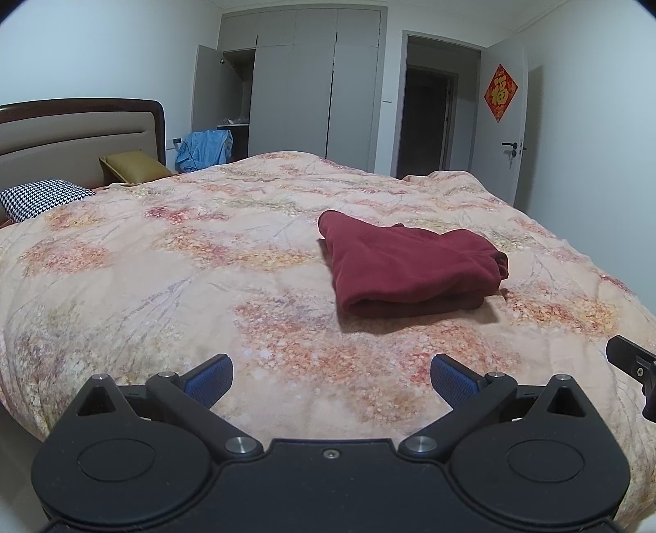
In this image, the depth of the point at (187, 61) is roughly 2.1 m.
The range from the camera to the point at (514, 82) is 1.8 m.
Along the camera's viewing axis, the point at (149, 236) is 0.5 m out.
